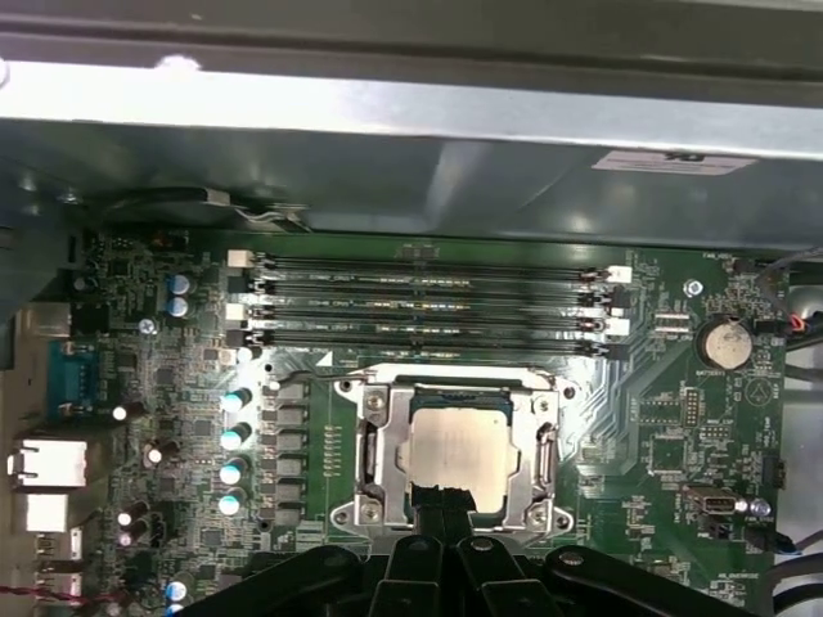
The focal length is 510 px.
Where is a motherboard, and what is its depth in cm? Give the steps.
Position in the image: (261, 386)
Edge pixels: (48, 421), (780, 433)
Apparent size = sqrt((780 - 48)**2 + (433 - 421)**2) = 732 px
True size ~ 30.6 cm
Distance = focal length * true size / apparent size = 510 * 30.6 / 732 = 21.3 cm
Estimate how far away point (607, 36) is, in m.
0.06
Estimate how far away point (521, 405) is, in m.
0.21
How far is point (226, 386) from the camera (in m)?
0.21
